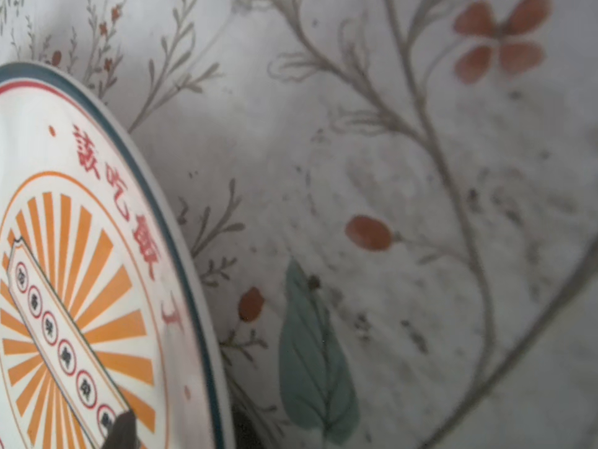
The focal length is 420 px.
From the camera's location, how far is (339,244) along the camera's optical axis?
83 millimetres

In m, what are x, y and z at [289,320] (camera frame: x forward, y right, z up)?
(0.090, -0.003, -0.018)

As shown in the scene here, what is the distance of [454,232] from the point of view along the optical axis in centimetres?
7.4

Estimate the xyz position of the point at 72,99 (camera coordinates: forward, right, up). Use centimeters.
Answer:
(8.5, -5.2, 2.7)

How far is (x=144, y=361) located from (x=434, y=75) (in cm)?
8.5

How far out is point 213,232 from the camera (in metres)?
0.10

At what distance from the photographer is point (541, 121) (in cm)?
6.7

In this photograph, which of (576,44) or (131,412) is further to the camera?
(131,412)

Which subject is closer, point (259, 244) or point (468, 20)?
point (468, 20)

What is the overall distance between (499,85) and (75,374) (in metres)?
0.12

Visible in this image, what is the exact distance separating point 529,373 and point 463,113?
0.04 meters

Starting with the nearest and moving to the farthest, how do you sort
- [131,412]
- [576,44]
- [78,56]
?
1. [576,44]
2. [131,412]
3. [78,56]

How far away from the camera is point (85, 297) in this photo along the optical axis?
11.2cm

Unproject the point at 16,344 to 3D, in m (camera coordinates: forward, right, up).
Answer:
(0.137, -0.105, -0.043)

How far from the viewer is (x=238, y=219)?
93 millimetres

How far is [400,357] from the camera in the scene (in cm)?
8.0

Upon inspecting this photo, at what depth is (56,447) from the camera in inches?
5.10

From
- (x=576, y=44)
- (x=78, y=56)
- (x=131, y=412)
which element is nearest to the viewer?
(x=576, y=44)

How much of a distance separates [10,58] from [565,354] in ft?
0.60

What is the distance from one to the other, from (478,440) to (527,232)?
3.1 cm

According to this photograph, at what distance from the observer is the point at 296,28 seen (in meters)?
0.08

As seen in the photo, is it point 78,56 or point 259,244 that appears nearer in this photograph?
point 259,244
